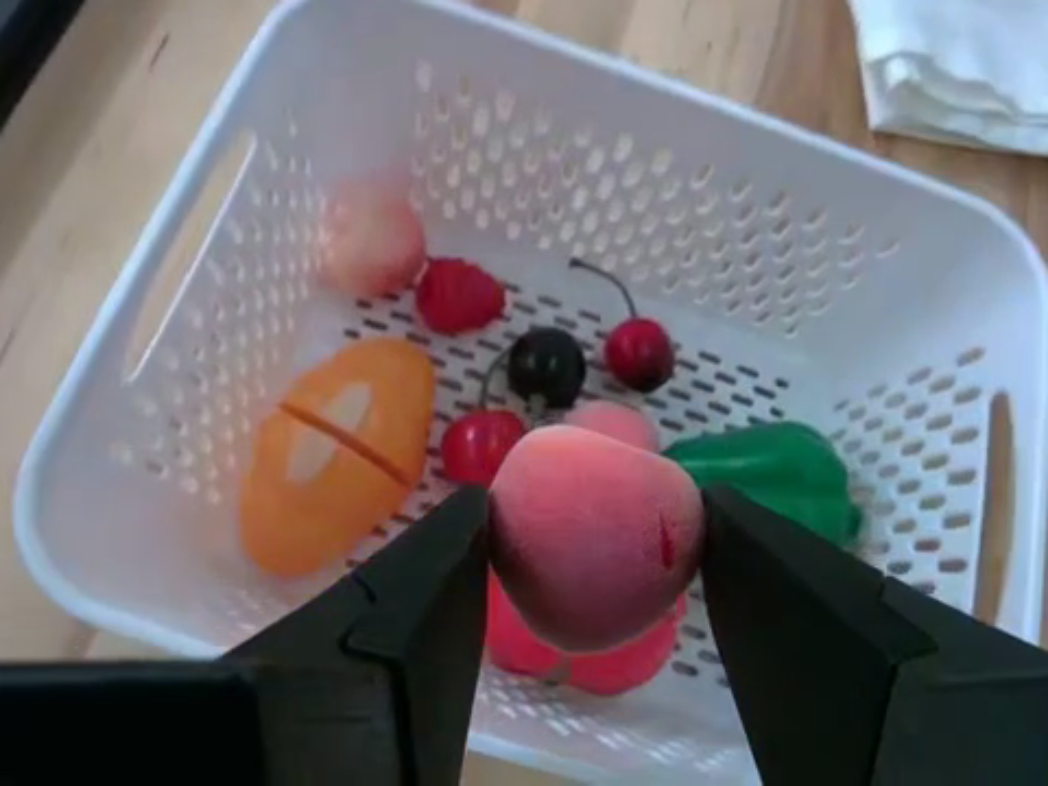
Set the gripper width for the pink fruit @ [594, 536]: how wide is it?
=> 2.9 centimetres
